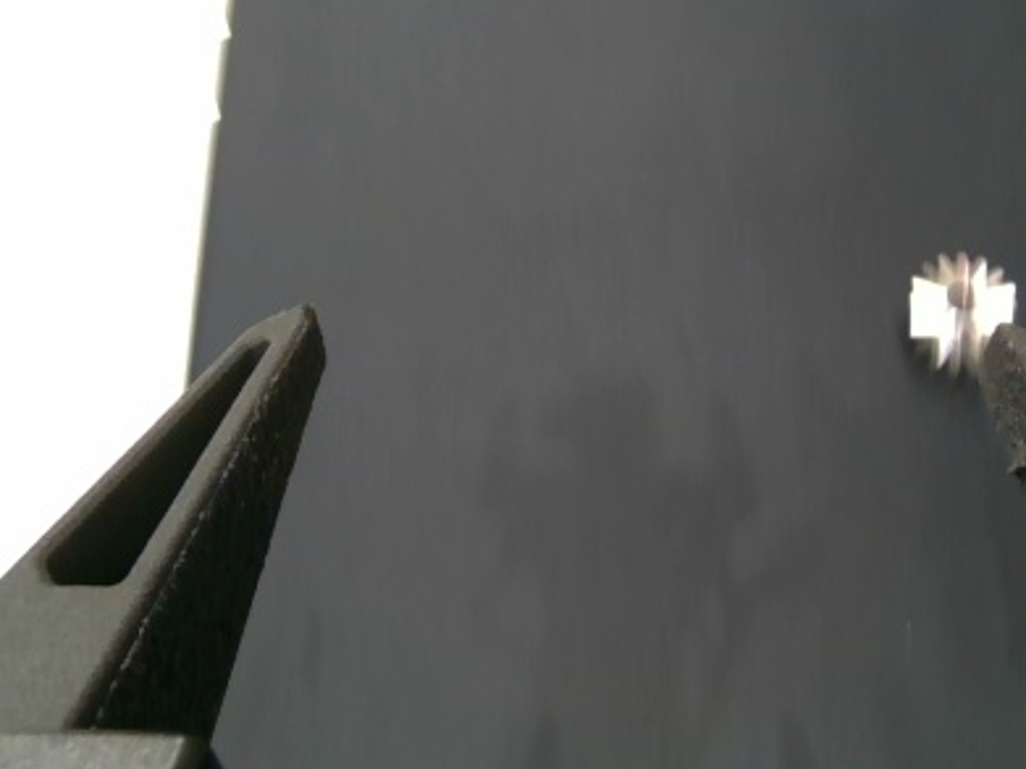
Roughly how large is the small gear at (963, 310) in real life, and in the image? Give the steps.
Physical span ≈ 5.9 cm
Endpoints: (963, 253), (963, 371)
Span in the image = 371 - 253 = 118 px
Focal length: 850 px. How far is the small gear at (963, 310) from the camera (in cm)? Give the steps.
Distance = focal length × physical span / span in the image = 850 × 5.9 / 118 = 42.5 cm
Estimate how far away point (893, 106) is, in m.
0.511
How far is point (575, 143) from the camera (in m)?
0.523
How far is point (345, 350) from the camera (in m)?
0.476
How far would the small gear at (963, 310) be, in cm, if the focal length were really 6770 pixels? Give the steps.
Distance = focal length × physical span / span in the image = 6770 × 5.9 / 118 = 338.5 cm
